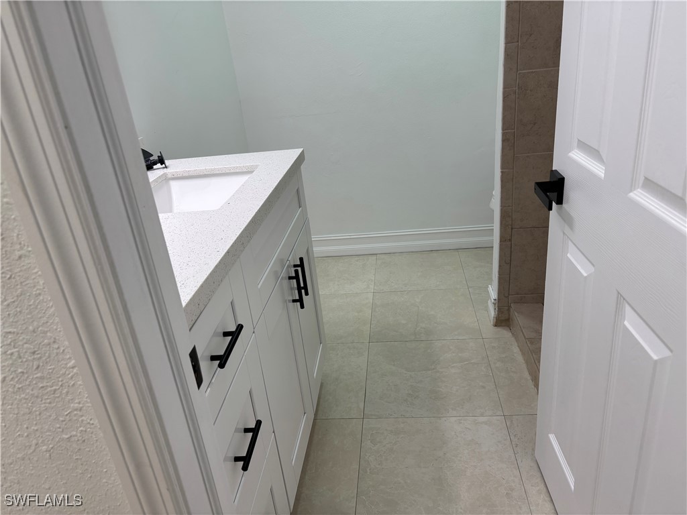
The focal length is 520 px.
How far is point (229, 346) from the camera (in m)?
0.917
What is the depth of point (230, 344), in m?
0.917
